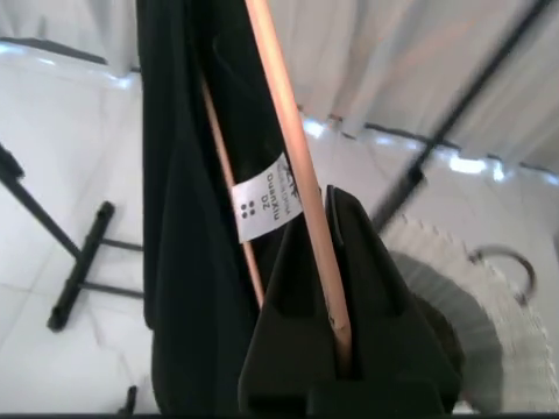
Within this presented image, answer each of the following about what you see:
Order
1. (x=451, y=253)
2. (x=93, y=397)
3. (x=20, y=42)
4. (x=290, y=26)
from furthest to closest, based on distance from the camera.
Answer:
(x=20, y=42), (x=290, y=26), (x=93, y=397), (x=451, y=253)

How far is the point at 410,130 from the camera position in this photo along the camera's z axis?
151.0 cm

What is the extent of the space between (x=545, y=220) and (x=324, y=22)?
1.145 m

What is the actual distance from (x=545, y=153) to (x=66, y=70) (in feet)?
6.319

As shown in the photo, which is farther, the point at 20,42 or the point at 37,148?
the point at 20,42

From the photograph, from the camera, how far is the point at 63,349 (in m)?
1.030

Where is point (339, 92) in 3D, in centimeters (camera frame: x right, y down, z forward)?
(21.9, -42.7, 136.9)

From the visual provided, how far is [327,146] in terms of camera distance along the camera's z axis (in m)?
1.479

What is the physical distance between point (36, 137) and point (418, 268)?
1.325 meters

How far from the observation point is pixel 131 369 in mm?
1028

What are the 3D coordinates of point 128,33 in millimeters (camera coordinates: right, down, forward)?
(-548, -642, 1381)

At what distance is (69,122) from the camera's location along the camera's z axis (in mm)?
1381

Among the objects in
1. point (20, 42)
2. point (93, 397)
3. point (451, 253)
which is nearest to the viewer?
point (451, 253)

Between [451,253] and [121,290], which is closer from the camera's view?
[451,253]

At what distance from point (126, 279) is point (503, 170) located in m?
1.485

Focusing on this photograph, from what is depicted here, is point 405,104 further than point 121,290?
Yes

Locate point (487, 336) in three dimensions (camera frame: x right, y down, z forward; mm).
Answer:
(513, 315, 907)

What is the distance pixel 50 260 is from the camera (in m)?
1.138

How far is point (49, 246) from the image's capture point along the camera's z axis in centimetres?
115.9

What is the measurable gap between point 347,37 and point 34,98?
115.2 cm

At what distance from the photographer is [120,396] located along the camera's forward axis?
99.7 centimetres

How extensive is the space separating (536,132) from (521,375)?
95.2cm

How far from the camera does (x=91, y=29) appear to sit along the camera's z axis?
4.647ft
